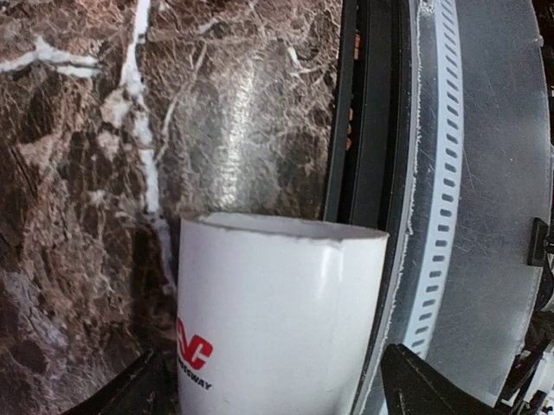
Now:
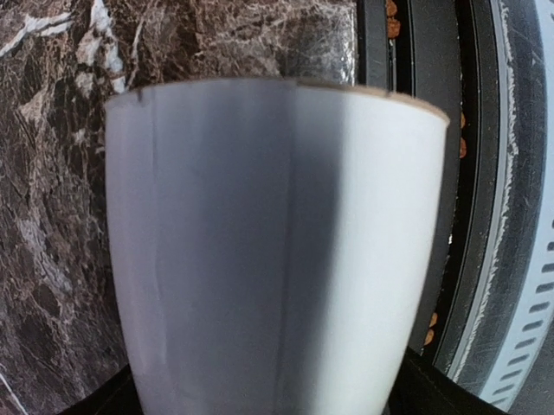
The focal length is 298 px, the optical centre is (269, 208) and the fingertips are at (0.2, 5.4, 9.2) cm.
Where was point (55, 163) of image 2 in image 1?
[63, 218]
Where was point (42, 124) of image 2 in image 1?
[50, 174]
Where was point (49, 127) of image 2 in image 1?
[59, 179]
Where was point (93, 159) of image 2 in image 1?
[112, 222]
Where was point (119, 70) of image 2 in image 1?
[148, 142]
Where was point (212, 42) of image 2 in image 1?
[233, 140]
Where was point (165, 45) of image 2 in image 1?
[195, 131]
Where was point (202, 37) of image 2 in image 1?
[226, 133]
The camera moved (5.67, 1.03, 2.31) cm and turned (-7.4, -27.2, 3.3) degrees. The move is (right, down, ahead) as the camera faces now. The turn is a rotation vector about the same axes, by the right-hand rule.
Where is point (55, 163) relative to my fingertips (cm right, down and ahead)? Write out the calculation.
In image 1: (63, 218)
Lens distortion: too large to triangulate
Depth ≈ 9.3 cm
Right of the camera ≈ -8.2 cm
Down from the camera ≈ -1.7 cm
From the fingertips = (right, down, depth) - fingertips = (-8.2, -1.7, 9.3) - (0.2, 5.4, 9.2) = (-8.4, -7.1, 0.1) cm
Between the fingers? no
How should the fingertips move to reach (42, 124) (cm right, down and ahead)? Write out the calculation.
In image 1: (50, 174)
Lens distortion: too large to triangulate
Depth ≈ 9.0 cm
Right of the camera ≈ -9.0 cm
Down from the camera ≈ -3.3 cm
From the fingertips = (right, down, depth) - fingertips = (-9.0, -3.3, 9.0) - (0.2, 5.4, 9.2) = (-9.2, -8.7, -0.2) cm
Between the fingers? no
